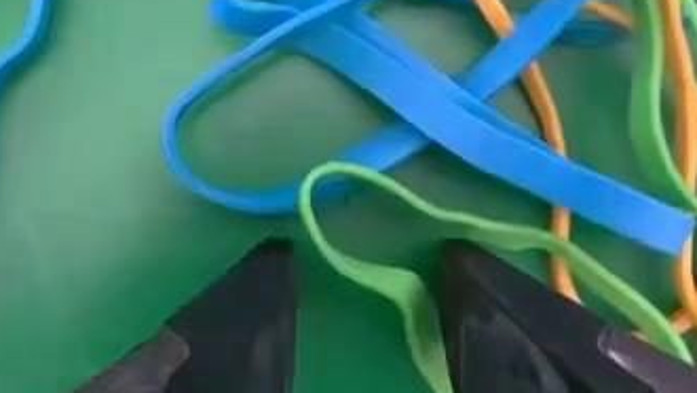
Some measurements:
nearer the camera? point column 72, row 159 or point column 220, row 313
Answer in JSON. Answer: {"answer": "point column 220, row 313"}
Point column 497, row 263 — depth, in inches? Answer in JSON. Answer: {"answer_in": 3.8}
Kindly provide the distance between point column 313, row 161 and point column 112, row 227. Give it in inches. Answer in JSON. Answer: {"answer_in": 1.3}
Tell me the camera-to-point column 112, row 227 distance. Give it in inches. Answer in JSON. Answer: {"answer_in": 4.0}
